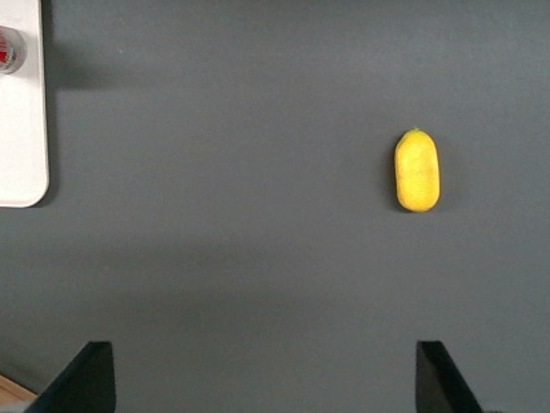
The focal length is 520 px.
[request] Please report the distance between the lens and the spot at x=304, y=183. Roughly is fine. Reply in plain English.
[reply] The spot at x=304, y=183 lies at roughly 23 inches from the camera.
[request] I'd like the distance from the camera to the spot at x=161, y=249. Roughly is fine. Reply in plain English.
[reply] Along the camera's viewing axis, the spot at x=161, y=249 is 24 inches out.
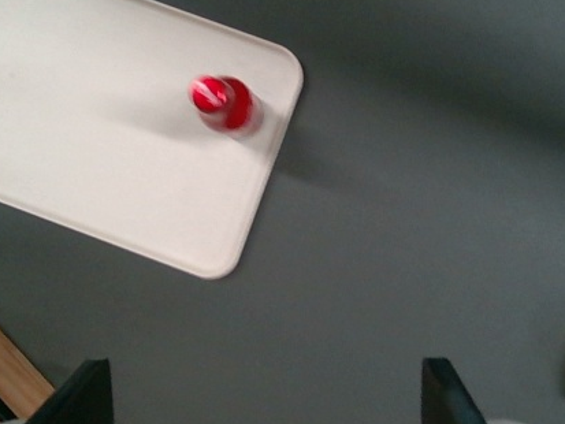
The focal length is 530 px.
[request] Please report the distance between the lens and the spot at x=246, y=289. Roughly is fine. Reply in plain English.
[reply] The spot at x=246, y=289 lies at roughly 23 inches from the camera.
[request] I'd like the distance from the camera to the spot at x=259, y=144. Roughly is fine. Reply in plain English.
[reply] Along the camera's viewing axis, the spot at x=259, y=144 is 23 inches out.
